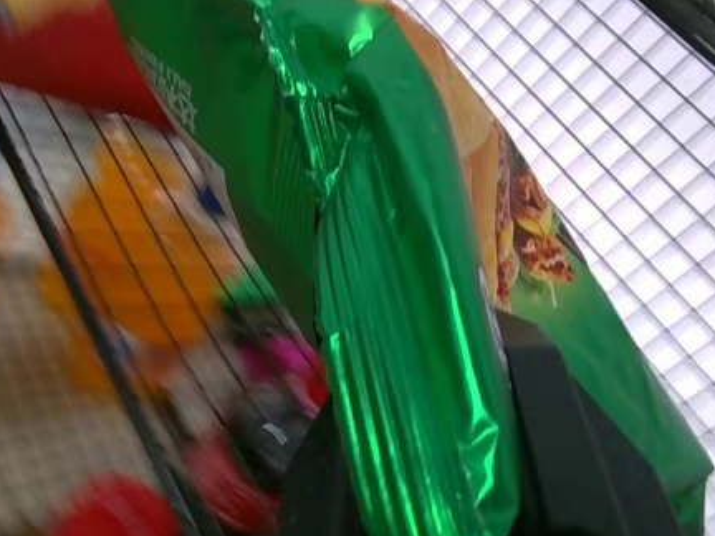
Please report the distance between the lens and the surface at [310, 159].
Options: 8.0 in | 1.7 in | 2.8 in | 4.7 in
=> 2.8 in
Give the depth of the surface at [391, 88] relative to the camera.
Options: 5.4 in | 3.0 in | 1.7 in | 9.5 in
=> 3.0 in
In this picture, how far from the camera is the surface at [10, 482]?
Options: 12.4 in | 3.6 in | 6.7 in | 1.9 in
=> 12.4 in
Along the viewing direction, how far away is the surface at [702, 169]?
Options: 19.8 in | 61.1 in | 107.1 in | 34.8 in
=> 19.8 in
Answer this for the image: the surface at [379, 300] closer to the camera than the surface at [240, 86]?
Options: Yes | No
=> Yes
